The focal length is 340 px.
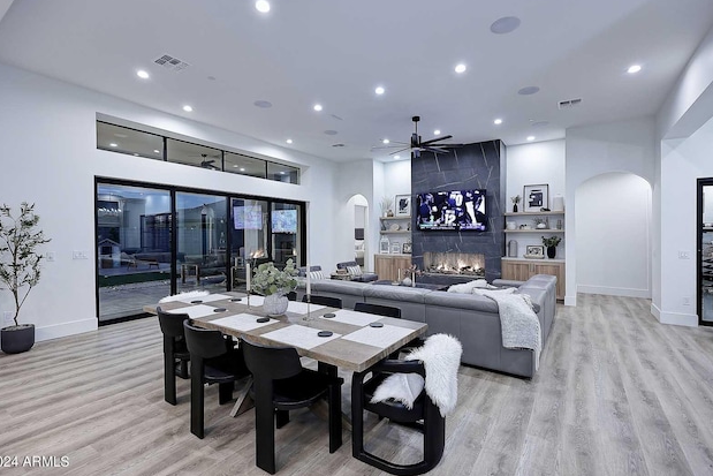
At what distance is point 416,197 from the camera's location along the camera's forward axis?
29.5 feet

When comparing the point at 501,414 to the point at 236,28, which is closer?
the point at 501,414

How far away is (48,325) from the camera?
4716 millimetres

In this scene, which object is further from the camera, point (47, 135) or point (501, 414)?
point (47, 135)

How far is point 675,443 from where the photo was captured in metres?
2.45

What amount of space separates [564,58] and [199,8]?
4.10m

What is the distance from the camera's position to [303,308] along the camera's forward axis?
10.7 ft

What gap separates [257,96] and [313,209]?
4.26 m

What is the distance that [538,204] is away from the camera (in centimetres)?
806

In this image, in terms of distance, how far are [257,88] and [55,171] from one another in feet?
10.0

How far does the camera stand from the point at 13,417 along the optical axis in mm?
2755

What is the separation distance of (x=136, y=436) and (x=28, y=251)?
3.46 m

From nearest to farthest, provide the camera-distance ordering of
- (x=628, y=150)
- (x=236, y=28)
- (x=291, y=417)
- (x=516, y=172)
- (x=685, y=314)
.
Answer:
1. (x=291, y=417)
2. (x=236, y=28)
3. (x=685, y=314)
4. (x=628, y=150)
5. (x=516, y=172)

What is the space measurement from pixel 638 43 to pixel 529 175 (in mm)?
4601

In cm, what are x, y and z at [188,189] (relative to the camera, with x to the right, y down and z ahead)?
(-323, -93, 654)

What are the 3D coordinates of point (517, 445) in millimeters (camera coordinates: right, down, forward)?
(1136, 1463, 2422)

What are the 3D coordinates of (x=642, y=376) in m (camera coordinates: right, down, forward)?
(2.97, 1.44, 3.58)

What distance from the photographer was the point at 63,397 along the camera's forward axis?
311 cm

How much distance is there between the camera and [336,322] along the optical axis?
2.79 metres

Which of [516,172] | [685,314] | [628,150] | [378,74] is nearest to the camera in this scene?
[378,74]

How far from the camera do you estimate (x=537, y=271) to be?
7441 mm

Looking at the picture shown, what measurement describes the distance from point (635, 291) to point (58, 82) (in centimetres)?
1151

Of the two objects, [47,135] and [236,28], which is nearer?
[236,28]
